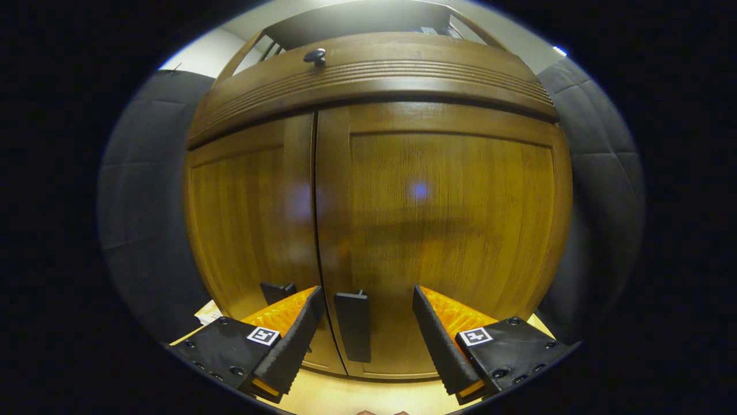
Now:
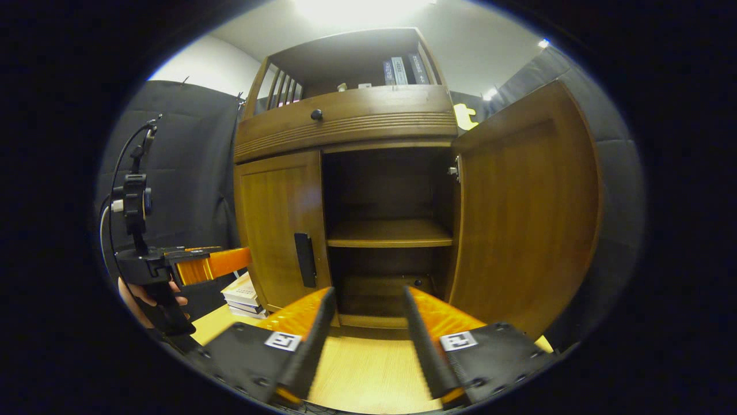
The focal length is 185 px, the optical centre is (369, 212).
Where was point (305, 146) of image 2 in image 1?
[289, 107]
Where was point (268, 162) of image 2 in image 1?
[223, 143]
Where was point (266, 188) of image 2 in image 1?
[219, 190]
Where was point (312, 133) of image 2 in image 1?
[303, 85]
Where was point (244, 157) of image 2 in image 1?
[198, 138]
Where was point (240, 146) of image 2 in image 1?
[197, 123]
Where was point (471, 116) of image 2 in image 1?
hidden
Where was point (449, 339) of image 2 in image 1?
on the gripper
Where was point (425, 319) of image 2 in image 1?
on the gripper
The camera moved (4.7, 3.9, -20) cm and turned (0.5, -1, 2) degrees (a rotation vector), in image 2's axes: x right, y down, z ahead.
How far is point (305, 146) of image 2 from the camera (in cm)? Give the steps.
In image 1: (289, 107)
Lens distortion: too large to triangulate
Estimated depth ≈ 35.5 cm
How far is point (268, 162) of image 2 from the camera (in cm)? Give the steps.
In image 1: (223, 143)
Lens distortion: too large to triangulate
Estimated depth ≈ 37.3 cm
